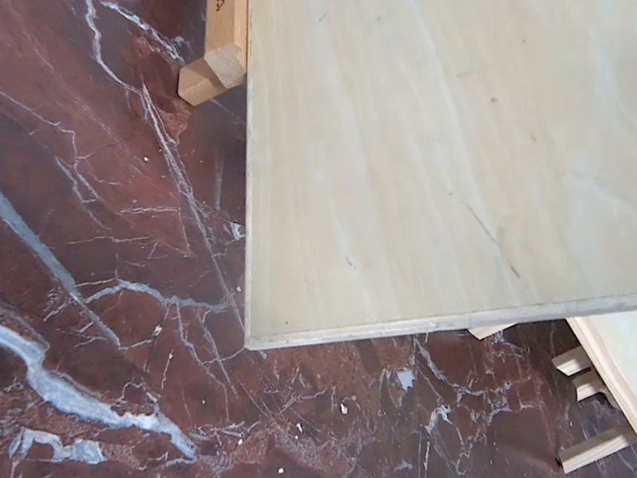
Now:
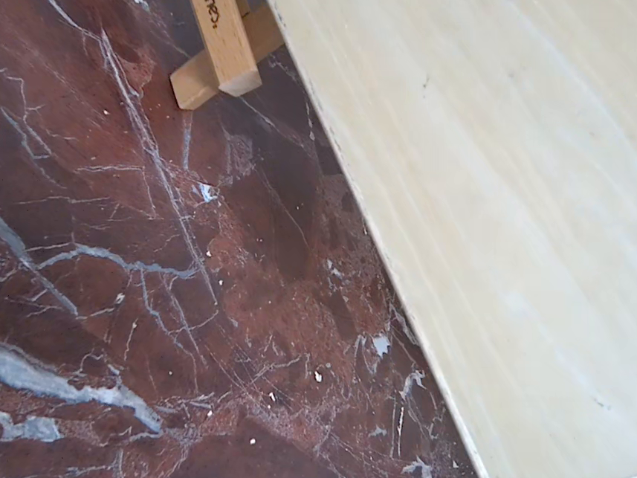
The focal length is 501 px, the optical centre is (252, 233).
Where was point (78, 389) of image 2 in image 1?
[120, 415]
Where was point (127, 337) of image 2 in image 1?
[164, 367]
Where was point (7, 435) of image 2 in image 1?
[57, 456]
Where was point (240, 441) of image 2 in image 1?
[269, 470]
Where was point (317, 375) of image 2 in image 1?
[342, 408]
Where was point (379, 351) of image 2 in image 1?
[404, 385]
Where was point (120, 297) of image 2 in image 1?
[158, 329]
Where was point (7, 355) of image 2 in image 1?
[57, 382]
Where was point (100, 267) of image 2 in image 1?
[140, 301]
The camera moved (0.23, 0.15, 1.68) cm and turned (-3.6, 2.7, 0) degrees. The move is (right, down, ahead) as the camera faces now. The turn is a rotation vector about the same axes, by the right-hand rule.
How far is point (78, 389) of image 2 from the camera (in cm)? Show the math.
Same point in image 1: (120, 415)
Lens distortion: small, but non-square pixels can throw off triangulation
Estimated depth ≈ 19.7 cm
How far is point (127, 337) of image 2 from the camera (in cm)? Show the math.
Same point in image 1: (164, 367)
Lens distortion: small, but non-square pixels can throw off triangulation
Estimated depth ≈ 21.7 cm
